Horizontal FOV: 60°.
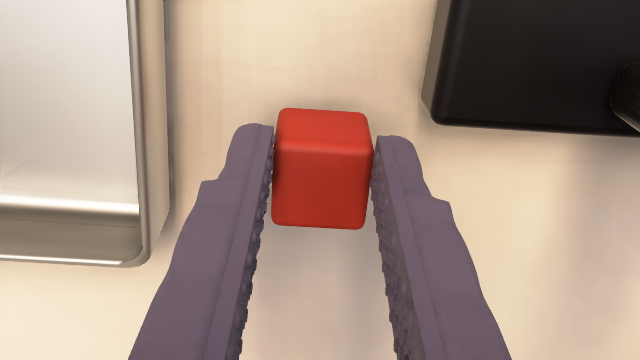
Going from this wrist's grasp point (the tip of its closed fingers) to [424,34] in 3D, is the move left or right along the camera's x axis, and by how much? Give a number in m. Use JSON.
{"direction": "right", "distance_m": 0.036}

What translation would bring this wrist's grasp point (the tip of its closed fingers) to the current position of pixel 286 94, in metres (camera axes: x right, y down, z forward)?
(-0.013, -0.024, 0.037)

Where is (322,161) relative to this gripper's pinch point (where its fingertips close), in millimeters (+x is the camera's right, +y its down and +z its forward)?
(0, 2, -6)

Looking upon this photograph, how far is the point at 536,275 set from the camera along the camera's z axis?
0.819 feet

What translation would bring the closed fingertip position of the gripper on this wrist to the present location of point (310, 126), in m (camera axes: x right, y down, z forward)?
(-0.004, -0.009, 0.002)

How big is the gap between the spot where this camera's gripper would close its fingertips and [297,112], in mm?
20

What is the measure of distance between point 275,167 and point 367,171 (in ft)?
0.090

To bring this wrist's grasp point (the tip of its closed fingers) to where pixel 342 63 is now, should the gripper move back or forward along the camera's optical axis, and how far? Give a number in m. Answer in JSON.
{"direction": "forward", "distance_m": 0.032}

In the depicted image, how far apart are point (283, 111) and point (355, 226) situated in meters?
0.044

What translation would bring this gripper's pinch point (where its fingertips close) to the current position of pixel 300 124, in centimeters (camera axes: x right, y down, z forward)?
(-0.7, -1.0, 0.3)

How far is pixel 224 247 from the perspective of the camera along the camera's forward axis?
0.347 feet

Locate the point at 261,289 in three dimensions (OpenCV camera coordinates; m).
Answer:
(-0.026, 0.049, 0.248)

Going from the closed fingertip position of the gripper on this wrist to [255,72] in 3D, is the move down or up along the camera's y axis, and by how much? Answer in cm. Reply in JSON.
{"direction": "up", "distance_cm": 3.1}

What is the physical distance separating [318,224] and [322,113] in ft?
0.120

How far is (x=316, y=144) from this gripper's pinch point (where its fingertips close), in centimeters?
0.8

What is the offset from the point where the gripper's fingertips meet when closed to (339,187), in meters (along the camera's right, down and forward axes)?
(0.005, 0.010, -0.002)

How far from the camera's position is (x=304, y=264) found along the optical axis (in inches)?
9.54

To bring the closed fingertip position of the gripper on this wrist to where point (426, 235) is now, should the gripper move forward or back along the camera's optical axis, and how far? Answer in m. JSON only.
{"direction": "back", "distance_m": 0.052}

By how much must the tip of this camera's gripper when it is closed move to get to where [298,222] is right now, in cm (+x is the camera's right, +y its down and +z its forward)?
(-0.8, 2.1, 0.4)

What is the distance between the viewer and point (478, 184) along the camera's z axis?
8.90 inches
